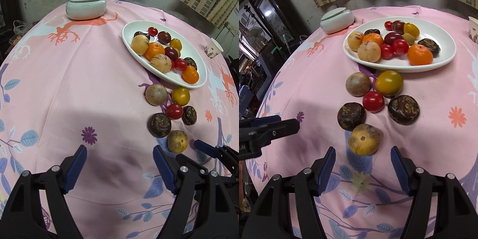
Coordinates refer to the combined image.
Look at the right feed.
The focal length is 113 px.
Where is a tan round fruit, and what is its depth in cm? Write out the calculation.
Position in the image: (358, 84)
Edge pixels: (349, 93), (366, 75)
Size in the image = √((366 - 349)² + (93 - 75)²) = 25 px
True size ≈ 4.0 cm
Distance from the camera = focal length · true size / size in the image = 113 · 4.0 / 25 = 18.1 cm
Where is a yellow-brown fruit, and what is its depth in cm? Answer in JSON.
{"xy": [364, 139], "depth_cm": 13.1}
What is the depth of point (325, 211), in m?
0.128
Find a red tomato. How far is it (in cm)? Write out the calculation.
Position in the image: (373, 101)
Edge pixels: (362, 102), (384, 102)
Size in the image = 384 - 362 = 22 px
True size ≈ 3.0 cm
Distance from the camera = focal length · true size / size in the image = 113 · 3.0 / 22 = 15.4 cm
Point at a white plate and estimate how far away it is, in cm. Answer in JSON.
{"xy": [444, 54], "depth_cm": 15.4}
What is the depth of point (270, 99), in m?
0.281
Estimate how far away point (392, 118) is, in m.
0.149
